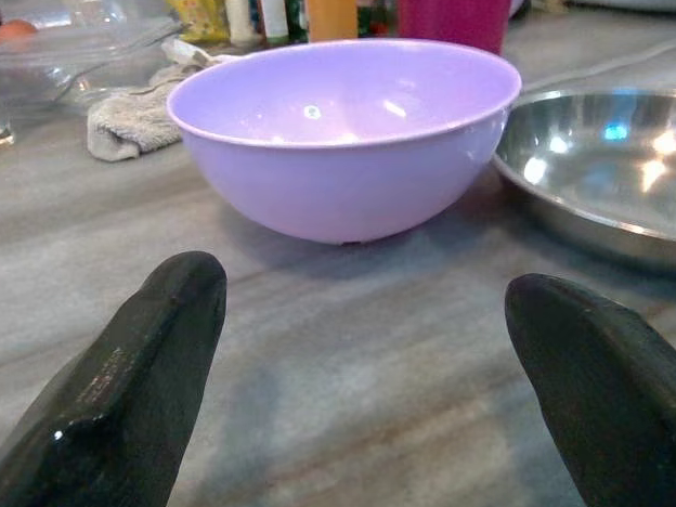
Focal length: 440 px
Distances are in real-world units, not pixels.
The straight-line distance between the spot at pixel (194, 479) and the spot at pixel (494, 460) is 7.6 cm.
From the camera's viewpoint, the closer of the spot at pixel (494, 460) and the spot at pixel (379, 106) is the spot at pixel (494, 460).
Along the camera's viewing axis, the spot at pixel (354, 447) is 11.6 cm out.
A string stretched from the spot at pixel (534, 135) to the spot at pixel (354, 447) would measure 17.4 cm.
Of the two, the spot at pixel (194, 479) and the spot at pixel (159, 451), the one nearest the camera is the spot at pixel (159, 451).
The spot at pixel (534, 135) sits 21.5 cm from the camera.
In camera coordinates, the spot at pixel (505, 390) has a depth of 12.6 cm.
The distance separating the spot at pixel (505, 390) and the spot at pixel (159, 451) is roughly 9.6 cm.
